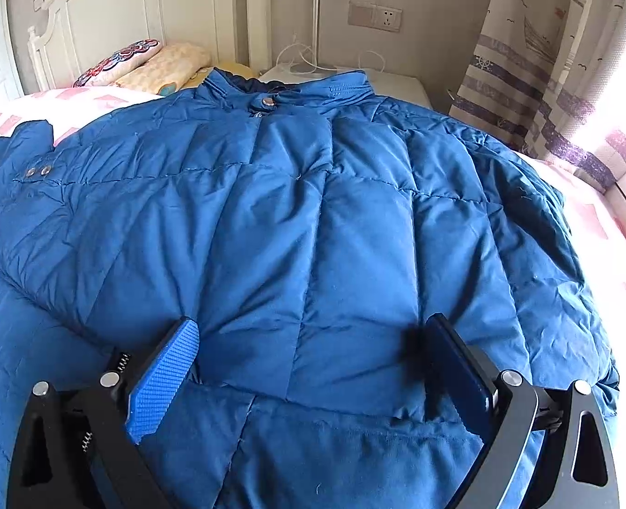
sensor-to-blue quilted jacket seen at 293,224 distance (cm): 13
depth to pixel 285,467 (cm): 8
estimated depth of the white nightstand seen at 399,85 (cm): 72
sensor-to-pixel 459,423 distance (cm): 8
